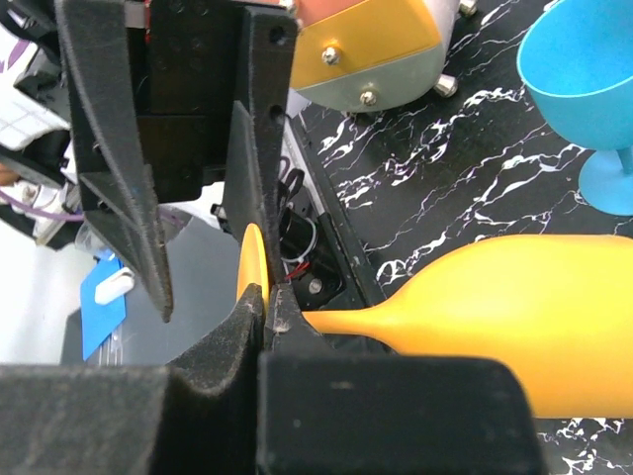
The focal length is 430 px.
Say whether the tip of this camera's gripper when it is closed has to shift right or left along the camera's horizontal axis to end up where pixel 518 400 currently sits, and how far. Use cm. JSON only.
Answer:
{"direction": "right", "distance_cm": 3.2}

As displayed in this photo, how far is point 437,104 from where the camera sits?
1.788 feet

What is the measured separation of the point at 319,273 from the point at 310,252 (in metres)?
0.032

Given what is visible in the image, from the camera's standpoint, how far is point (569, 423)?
329 mm

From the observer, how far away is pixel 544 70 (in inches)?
11.81

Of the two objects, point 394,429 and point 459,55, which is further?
point 459,55

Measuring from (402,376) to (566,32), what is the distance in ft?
1.119

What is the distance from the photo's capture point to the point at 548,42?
0.297 m

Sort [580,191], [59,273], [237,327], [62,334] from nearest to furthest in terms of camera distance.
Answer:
[237,327] → [580,191] → [62,334] → [59,273]

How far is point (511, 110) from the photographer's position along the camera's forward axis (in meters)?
0.473

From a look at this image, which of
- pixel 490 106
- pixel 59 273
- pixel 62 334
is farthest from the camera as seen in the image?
pixel 59 273

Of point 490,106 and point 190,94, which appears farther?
point 490,106

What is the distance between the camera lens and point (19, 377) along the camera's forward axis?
0.031m

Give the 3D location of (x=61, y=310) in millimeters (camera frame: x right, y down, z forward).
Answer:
(-1410, 402, 2270)

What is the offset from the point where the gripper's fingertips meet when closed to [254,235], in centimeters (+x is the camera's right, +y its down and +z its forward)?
(-0.9, -2.0, 3.1)

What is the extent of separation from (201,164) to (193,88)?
0.131 ft

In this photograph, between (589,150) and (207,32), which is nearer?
(207,32)

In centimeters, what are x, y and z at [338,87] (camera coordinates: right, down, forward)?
(2.7, -19.0, 54.8)

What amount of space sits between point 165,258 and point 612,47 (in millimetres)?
325

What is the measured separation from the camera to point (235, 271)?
67.0cm

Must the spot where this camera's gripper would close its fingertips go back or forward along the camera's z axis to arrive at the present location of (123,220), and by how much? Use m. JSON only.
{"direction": "forward", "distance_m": 0.027}

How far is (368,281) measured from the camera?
501mm

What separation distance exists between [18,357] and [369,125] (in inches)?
84.85

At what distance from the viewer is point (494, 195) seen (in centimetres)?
44.5

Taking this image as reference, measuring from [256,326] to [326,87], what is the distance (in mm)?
502

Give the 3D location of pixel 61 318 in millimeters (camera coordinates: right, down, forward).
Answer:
(-1395, 441, 2246)

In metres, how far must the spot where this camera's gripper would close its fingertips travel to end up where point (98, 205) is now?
0.106
